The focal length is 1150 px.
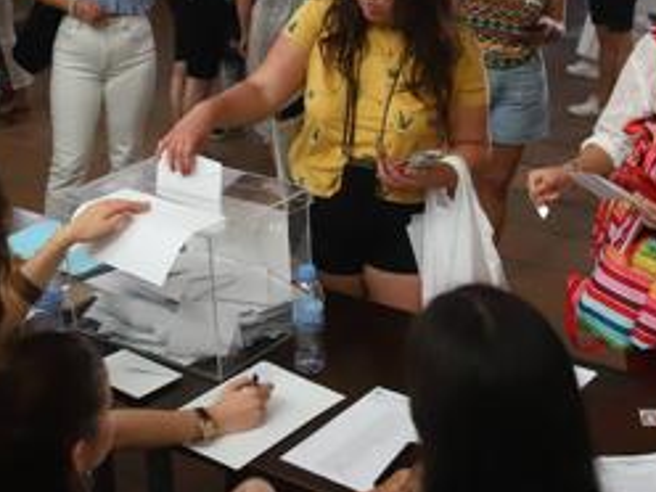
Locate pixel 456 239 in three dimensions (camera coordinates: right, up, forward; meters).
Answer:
(0.30, 0.02, 2.65)

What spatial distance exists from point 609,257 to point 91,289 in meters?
1.21

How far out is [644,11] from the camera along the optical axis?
887 cm

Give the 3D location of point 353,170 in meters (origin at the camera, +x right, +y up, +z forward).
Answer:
(0.07, 0.19, 2.94)

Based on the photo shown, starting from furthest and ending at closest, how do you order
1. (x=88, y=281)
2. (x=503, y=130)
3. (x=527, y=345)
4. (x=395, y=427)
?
(x=503, y=130) → (x=88, y=281) → (x=395, y=427) → (x=527, y=345)

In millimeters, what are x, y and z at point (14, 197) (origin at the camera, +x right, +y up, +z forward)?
(-1521, 244, 5683)

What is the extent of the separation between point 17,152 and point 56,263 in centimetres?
416

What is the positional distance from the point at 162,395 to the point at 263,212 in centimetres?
45

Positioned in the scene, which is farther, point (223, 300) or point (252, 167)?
point (252, 167)

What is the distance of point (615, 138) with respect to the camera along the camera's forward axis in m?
2.70

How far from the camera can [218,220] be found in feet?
7.69

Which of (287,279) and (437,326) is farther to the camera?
(287,279)

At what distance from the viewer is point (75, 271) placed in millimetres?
2714

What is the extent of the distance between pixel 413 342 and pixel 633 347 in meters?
1.32

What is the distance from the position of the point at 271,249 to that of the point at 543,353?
129 centimetres

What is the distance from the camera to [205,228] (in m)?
2.32

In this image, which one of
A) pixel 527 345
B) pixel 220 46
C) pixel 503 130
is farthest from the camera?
pixel 220 46

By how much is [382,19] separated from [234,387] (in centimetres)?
104

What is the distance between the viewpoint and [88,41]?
4.35 metres

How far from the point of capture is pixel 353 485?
81.8 inches

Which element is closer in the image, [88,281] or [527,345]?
[527,345]

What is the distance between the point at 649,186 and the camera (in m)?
2.46

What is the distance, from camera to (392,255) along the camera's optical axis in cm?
298
